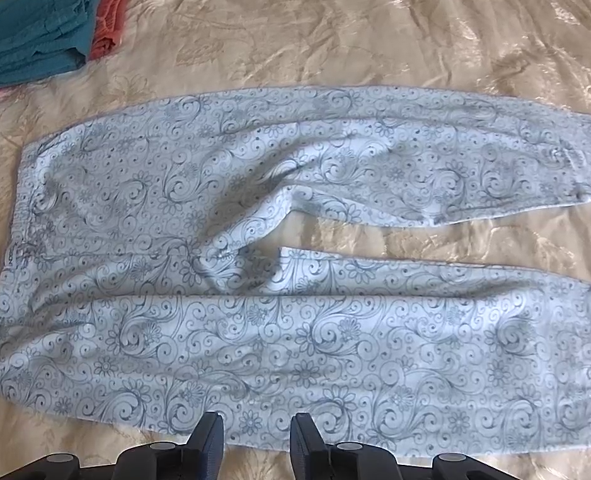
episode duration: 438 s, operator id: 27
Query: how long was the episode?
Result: 438 s
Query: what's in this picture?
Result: A light blue garment with a swirly floral print, which looks like pants, is spread out on a shiny beige cloth in front of a black gripper.
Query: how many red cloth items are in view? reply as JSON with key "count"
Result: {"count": 1}
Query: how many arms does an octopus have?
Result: An octopus has eight arms.
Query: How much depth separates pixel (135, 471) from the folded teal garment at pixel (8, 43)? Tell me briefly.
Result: 0.398 metres behind.
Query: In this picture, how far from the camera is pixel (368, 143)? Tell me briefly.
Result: I'd estimate 0.441 metres.
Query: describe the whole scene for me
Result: A pale blue swirl-patterned garment lies spread across a shiny, wrinkled beige cover and runs off the right edge. Bits of teal and red fabric sit in the top left corner. Black gripper parts show along the bottom.
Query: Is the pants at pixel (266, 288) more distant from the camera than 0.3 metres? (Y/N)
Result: Y
